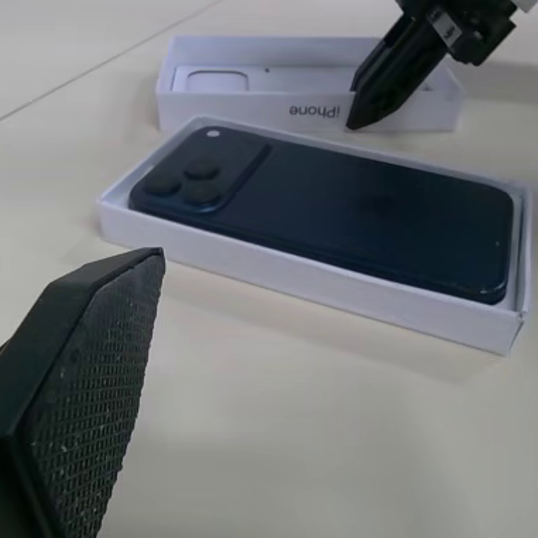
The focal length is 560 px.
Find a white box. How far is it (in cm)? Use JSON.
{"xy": [480, 326], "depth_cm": 19.2}
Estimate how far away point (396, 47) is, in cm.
29.2
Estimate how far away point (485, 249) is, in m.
0.212
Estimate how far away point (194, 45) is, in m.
0.371
